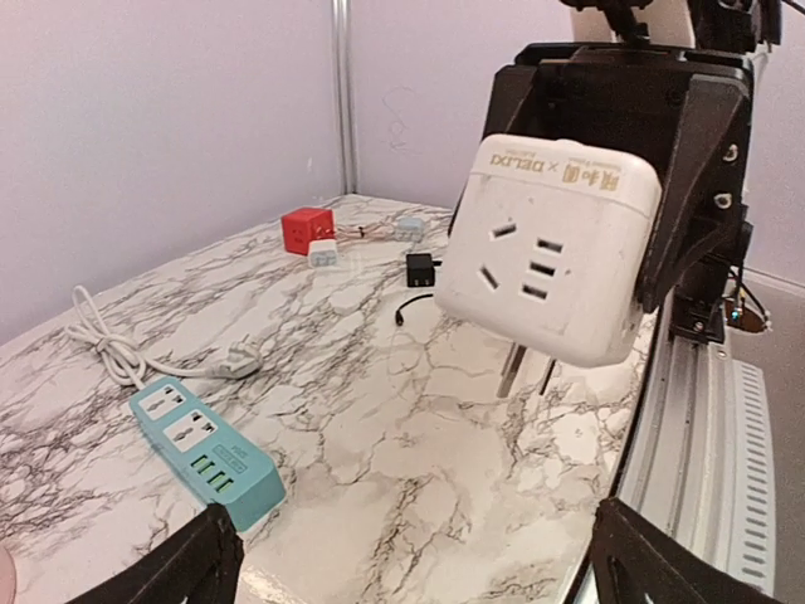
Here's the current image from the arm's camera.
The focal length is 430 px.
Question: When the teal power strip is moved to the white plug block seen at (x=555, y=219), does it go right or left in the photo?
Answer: Right.

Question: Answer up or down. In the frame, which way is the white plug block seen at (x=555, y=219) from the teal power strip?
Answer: Up.

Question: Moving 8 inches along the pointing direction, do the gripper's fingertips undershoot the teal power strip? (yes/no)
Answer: No.

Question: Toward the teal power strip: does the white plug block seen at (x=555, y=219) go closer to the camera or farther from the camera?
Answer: Farther.

